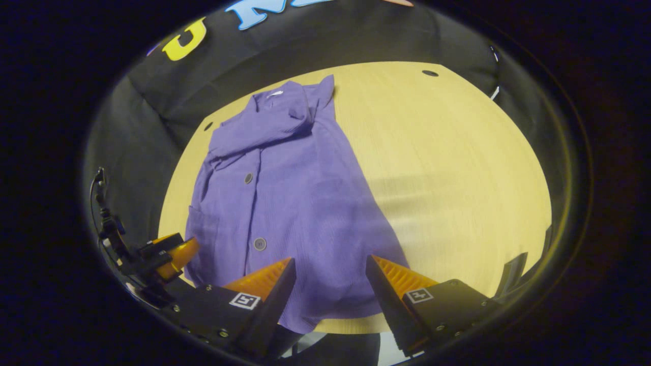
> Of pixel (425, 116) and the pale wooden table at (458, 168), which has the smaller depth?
the pale wooden table at (458, 168)
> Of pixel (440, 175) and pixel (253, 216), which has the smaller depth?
pixel (440, 175)
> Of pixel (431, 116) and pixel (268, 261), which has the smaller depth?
pixel (268, 261)
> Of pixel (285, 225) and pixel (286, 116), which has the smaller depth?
pixel (285, 225)
